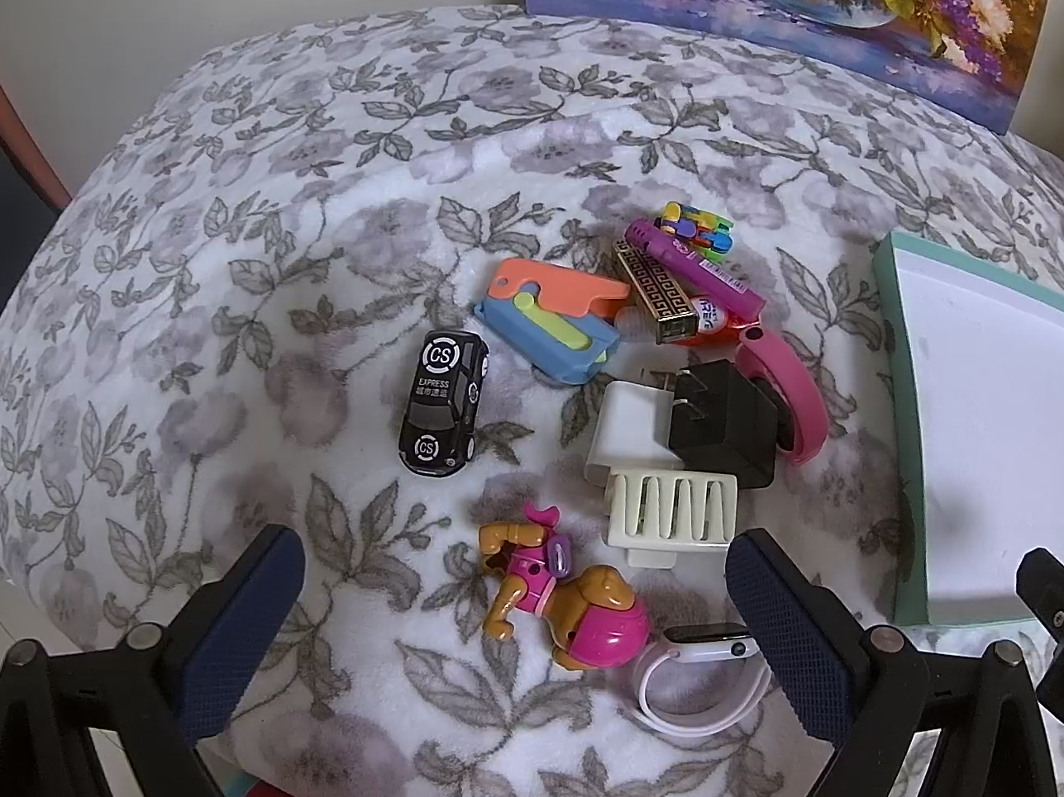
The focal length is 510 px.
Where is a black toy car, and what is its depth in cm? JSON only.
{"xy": [435, 429], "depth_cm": 22.5}
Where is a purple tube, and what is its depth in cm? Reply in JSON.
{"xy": [674, 253], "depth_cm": 23.5}
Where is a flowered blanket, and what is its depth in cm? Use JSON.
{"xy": [196, 369], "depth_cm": 27.4}
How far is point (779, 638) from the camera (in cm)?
7.8
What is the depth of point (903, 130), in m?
0.316
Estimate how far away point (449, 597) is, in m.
0.207
